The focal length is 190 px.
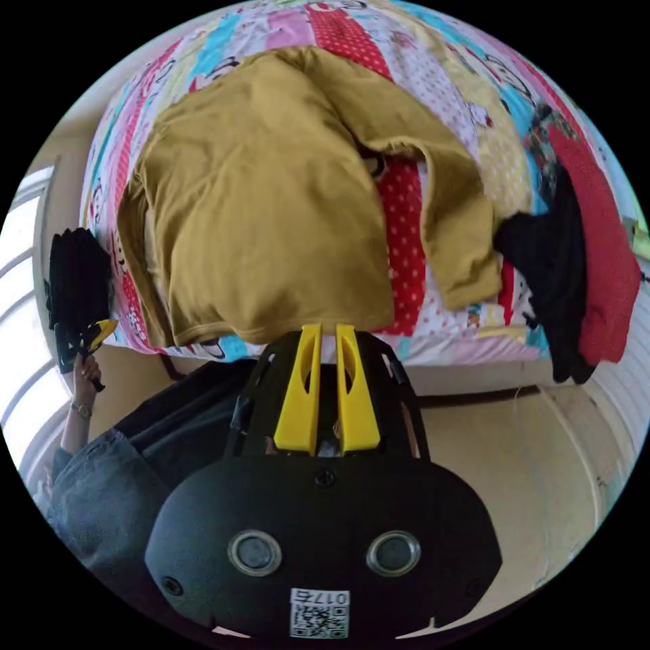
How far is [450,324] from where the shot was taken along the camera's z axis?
245 millimetres

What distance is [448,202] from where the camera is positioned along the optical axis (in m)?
0.18

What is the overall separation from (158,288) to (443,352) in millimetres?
607

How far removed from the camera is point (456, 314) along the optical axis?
0.24 metres

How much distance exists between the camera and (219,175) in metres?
0.22

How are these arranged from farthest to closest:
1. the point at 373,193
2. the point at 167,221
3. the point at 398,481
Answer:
the point at 167,221, the point at 373,193, the point at 398,481

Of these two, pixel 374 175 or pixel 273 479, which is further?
pixel 374 175

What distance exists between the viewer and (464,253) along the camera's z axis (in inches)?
7.83

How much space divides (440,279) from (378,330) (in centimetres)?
11.5

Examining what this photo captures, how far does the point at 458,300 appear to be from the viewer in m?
0.22

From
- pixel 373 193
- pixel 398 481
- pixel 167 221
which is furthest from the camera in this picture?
pixel 167 221

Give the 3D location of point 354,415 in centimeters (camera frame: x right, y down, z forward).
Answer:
(1.2, 3.2, 6.8)

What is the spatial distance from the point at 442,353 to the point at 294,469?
31.2 cm

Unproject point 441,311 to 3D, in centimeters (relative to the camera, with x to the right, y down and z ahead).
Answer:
(17.5, -3.1, 24.4)

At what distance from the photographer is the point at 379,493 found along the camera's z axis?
0.04 m

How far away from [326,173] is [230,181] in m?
0.16

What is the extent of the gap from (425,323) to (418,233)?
0.13m

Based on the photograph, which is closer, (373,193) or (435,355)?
(373,193)

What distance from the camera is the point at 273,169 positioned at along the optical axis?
7.78 inches

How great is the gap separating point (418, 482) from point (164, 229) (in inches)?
19.20

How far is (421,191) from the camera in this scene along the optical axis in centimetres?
19.7

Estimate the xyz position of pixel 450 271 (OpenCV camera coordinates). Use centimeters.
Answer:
(17.4, -8.2, 21.4)

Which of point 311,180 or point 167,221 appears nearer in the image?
point 311,180
